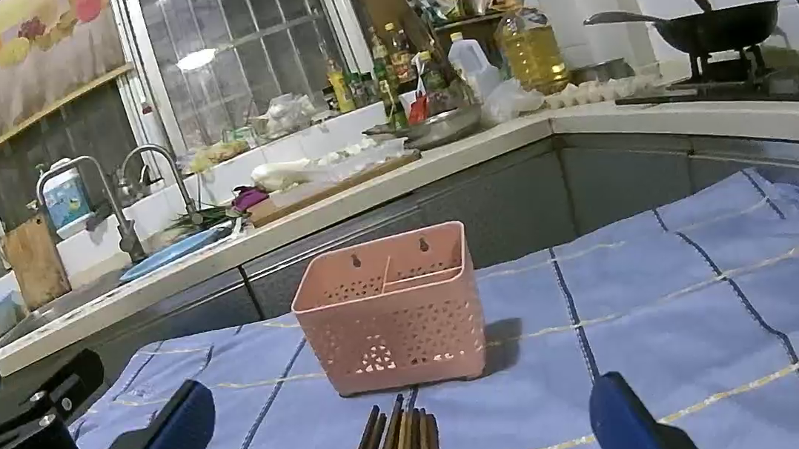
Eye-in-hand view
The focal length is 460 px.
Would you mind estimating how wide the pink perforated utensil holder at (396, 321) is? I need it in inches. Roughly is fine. Somewhere near 6 in.
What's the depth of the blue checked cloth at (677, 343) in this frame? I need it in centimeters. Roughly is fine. Looks like 33 cm.
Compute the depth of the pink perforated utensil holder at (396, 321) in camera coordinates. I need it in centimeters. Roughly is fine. About 39 cm.
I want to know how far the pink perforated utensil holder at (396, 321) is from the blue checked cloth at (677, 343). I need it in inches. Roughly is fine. Just about 10 in.
